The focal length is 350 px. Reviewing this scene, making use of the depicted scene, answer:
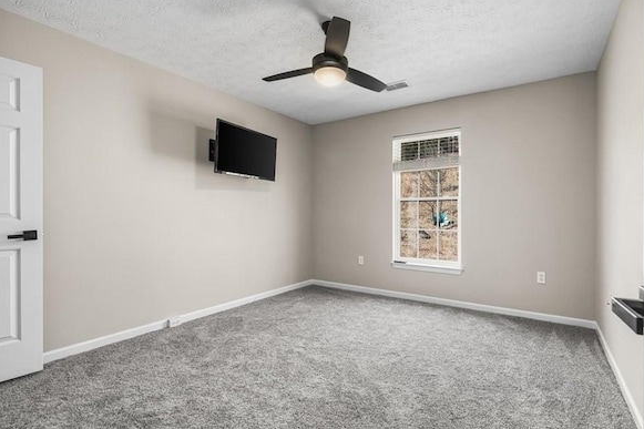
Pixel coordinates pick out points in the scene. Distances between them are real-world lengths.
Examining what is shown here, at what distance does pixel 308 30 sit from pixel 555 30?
76.1 inches

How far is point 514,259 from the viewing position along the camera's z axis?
3869mm

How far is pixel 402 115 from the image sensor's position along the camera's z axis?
4.69 m

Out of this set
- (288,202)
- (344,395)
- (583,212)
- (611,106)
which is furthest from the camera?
(288,202)

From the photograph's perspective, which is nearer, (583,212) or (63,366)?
(63,366)

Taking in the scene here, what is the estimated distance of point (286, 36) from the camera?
2.91m

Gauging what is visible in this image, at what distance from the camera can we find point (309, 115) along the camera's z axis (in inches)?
203

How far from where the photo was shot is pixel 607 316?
275 centimetres

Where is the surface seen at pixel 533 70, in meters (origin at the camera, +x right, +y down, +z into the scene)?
(2.10, -1.43, 3.44)

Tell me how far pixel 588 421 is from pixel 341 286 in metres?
3.58

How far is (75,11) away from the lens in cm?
262

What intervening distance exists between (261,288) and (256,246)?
1.87 ft

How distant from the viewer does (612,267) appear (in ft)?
8.43

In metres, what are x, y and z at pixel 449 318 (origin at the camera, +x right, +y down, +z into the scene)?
(1.38, 1.13, 3.77)

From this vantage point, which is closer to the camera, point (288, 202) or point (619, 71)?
point (619, 71)

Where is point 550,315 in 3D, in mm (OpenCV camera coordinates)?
(2409, 1064, 3640)

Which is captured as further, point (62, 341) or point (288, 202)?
point (288, 202)

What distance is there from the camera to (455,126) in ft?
14.0

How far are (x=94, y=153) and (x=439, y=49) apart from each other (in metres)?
3.11

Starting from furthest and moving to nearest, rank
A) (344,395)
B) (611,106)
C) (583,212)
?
1. (583,212)
2. (611,106)
3. (344,395)

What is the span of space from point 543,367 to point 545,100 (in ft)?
8.84

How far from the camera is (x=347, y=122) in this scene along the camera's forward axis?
5236 mm

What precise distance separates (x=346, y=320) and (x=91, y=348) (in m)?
2.31
